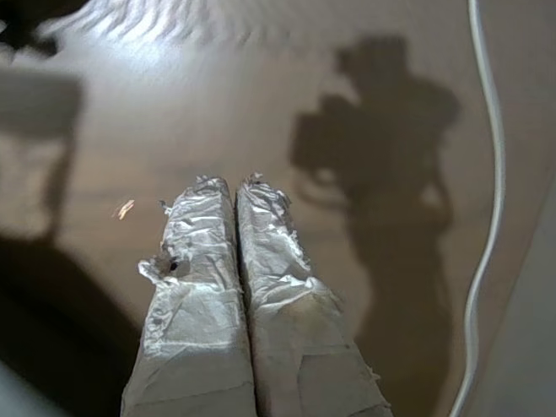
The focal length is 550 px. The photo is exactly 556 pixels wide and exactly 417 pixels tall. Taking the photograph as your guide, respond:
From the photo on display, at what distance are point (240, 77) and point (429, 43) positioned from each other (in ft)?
0.669

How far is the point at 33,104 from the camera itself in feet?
1.993

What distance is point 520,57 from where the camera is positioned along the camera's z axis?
0.635m

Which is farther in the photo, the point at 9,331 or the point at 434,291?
the point at 434,291

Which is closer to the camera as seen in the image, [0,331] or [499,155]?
[0,331]

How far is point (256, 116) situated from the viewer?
63.3cm

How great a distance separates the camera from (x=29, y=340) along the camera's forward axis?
19.77 inches

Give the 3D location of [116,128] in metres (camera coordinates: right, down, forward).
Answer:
(-0.190, -0.094, 0.626)

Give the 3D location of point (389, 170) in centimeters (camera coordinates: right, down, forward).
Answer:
(12.6, -4.3, 66.8)

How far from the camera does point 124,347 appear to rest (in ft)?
2.403

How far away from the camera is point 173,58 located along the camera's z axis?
60.4 centimetres

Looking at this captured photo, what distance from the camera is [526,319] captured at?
702mm

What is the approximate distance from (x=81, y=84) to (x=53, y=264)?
0.240 meters

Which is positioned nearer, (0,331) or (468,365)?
(0,331)

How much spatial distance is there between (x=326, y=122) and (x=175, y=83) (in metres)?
0.176

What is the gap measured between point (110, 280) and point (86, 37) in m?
0.306

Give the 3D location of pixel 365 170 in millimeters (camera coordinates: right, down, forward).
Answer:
(99, -43, 666)

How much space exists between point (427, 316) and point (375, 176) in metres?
0.210

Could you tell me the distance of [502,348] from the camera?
744mm

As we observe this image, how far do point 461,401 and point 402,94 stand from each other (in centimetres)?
44.3

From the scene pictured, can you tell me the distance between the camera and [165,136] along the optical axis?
634 mm
